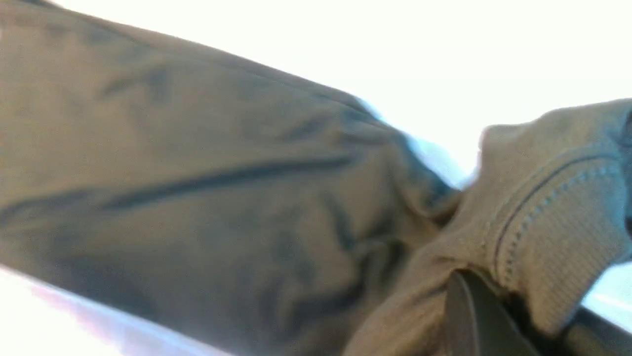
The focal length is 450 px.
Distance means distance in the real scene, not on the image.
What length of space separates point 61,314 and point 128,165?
0.140 m

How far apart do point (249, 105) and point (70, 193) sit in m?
0.176

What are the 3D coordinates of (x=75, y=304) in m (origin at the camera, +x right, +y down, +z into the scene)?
(-0.214, 0.101, 0.385)

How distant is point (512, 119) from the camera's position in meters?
0.357

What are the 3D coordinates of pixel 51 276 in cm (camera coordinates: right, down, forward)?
(-23.5, 7.8, 38.6)

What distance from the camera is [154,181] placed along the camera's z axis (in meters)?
0.386

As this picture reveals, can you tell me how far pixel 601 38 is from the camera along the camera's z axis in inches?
13.98

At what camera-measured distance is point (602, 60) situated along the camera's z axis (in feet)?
1.159

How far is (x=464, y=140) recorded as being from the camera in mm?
360

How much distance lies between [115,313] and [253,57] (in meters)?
0.247

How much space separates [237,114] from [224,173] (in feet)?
0.168

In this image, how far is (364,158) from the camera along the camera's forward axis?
366 millimetres

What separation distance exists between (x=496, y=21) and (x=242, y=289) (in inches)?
11.84

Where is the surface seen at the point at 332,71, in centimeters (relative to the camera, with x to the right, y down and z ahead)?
(0.6, -9.7, 37.8)

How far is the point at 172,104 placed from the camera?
15.40 inches

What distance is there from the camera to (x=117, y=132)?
39.5 centimetres

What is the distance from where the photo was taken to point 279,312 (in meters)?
0.361
